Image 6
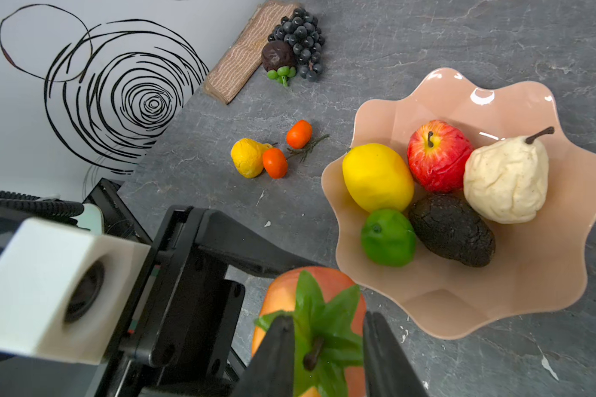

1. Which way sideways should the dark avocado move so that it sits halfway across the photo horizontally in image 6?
left
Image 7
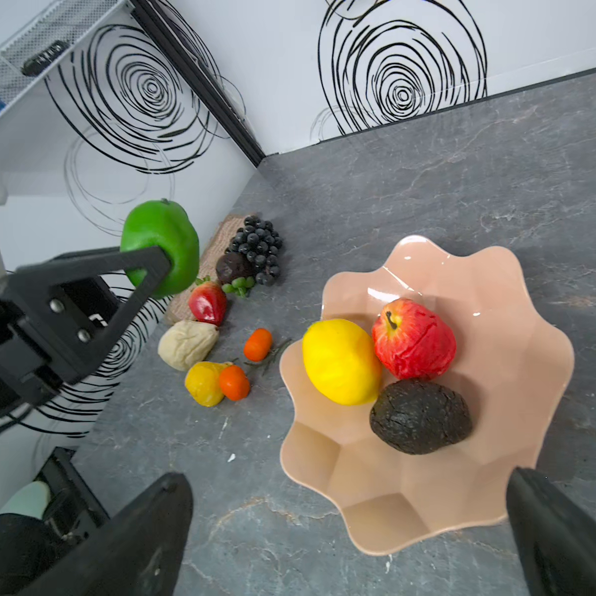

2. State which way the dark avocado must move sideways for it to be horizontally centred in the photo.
left
